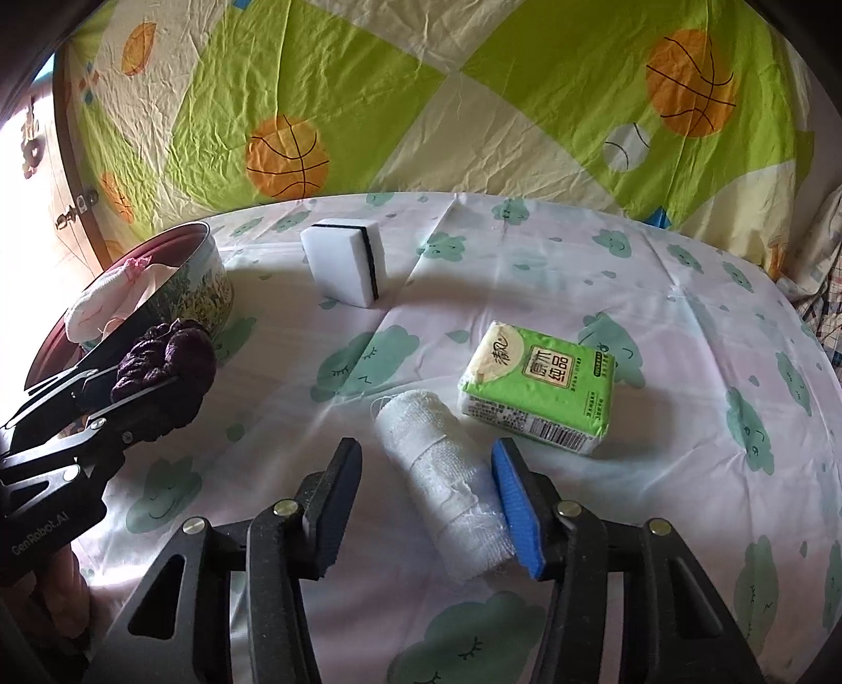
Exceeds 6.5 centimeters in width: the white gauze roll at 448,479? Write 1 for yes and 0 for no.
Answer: 0
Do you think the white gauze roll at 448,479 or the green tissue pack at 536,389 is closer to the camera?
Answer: white gauze roll
